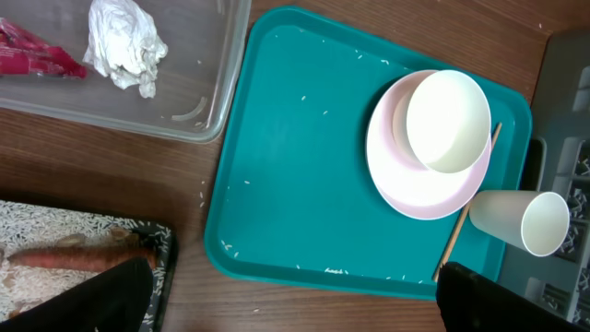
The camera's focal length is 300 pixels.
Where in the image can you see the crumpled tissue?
(124, 41)
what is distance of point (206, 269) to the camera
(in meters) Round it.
0.33
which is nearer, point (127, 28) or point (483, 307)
point (483, 307)
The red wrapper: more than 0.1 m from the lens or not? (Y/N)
Y.
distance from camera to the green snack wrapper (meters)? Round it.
No green snack wrapper in this image.
